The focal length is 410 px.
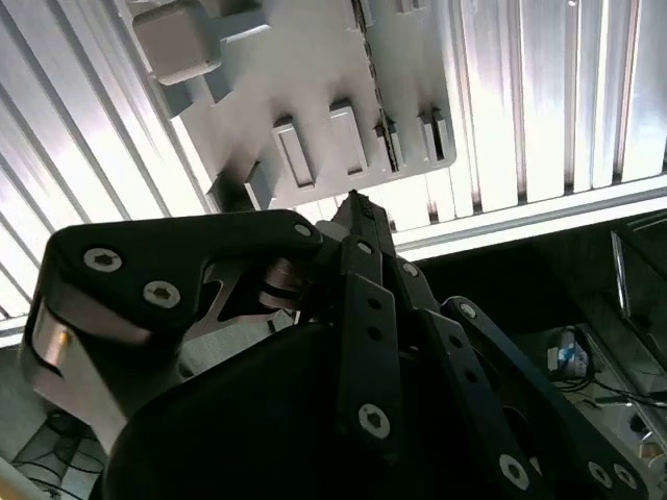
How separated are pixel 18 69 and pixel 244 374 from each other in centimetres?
37.5

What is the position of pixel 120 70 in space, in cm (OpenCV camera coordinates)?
(-16.5, -13.8, 31.9)

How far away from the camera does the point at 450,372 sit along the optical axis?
0.278ft

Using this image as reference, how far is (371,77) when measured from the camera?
1.014 feet

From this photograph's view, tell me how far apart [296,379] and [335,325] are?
0.056ft

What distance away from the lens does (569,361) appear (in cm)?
113.8

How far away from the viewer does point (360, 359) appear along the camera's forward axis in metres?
0.08

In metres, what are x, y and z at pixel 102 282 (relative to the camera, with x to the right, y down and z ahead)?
(-0.040, 0.006, 0.071)

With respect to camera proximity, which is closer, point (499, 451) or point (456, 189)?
point (499, 451)

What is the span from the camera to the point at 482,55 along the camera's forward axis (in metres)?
0.30

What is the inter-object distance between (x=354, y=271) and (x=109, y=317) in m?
0.06

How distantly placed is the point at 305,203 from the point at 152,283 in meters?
0.30

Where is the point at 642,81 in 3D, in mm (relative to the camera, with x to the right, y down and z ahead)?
(235, -125, 310)

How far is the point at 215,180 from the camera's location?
344mm

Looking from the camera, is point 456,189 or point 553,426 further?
point 456,189

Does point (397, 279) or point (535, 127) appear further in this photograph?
point (535, 127)

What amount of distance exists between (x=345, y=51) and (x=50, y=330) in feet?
0.92

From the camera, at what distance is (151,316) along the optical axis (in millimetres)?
71

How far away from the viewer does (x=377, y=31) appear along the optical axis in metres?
0.29

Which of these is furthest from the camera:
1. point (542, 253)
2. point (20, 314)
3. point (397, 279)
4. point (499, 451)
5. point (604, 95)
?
point (542, 253)

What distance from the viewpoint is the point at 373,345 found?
0.271 feet

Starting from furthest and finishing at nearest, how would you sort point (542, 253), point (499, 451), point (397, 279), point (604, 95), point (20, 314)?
point (542, 253), point (20, 314), point (604, 95), point (397, 279), point (499, 451)

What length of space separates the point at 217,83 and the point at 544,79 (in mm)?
245
